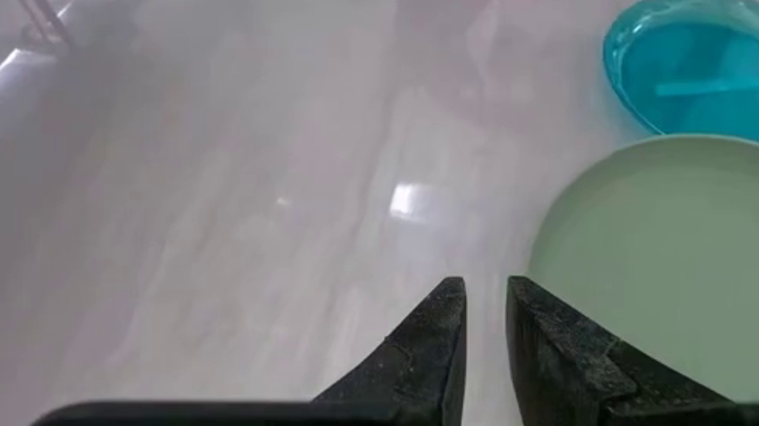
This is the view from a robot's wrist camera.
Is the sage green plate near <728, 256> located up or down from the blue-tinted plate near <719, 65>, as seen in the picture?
down
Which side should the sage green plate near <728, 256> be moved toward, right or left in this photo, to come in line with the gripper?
left
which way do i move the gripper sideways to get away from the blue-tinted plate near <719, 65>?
left
